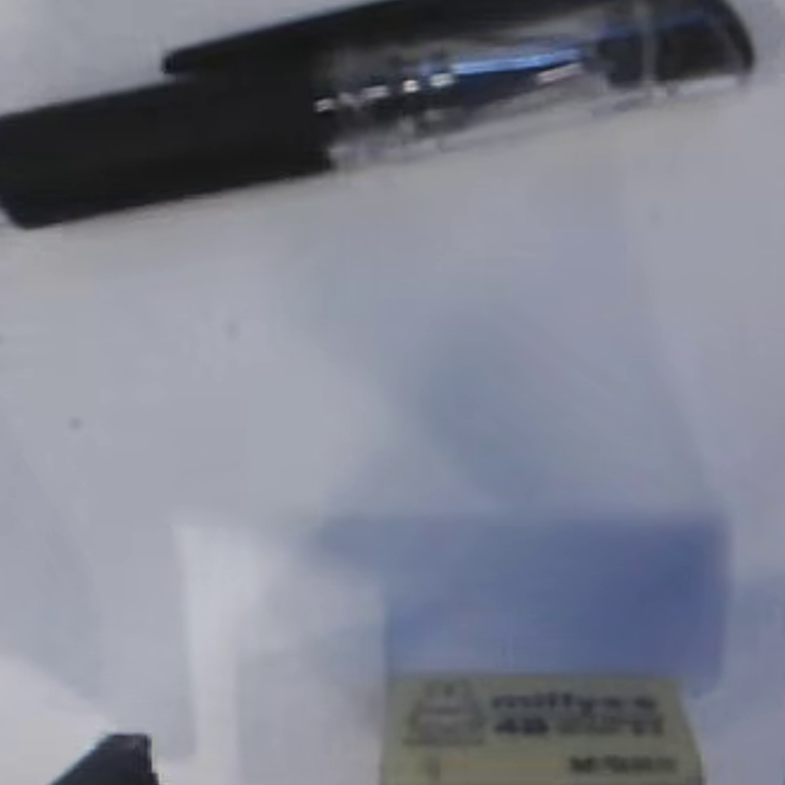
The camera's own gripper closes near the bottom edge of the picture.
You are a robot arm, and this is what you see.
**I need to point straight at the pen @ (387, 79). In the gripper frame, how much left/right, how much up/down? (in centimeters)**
The gripper should go 0.7 cm left and 6.6 cm up.

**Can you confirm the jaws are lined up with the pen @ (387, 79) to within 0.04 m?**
No.

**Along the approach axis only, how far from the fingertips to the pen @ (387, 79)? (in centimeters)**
That'd be 1.0 cm.

